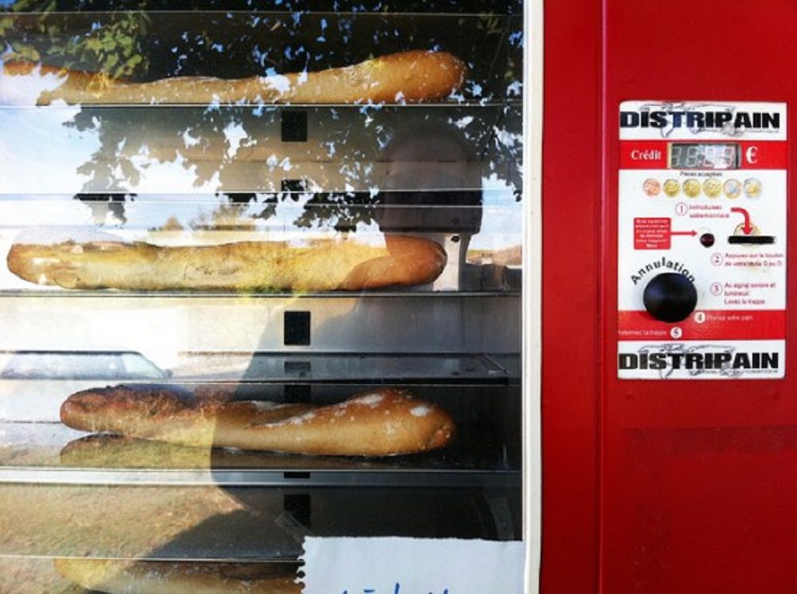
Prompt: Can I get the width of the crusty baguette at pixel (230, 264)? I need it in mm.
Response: approx. 62 mm

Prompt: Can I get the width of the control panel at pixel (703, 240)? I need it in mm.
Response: approx. 173 mm

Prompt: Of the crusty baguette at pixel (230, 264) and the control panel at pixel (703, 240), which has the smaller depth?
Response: the control panel

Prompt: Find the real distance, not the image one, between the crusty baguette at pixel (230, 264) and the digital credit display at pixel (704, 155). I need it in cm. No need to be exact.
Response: approx. 67 cm

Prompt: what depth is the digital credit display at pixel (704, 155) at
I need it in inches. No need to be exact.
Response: approx. 45 in

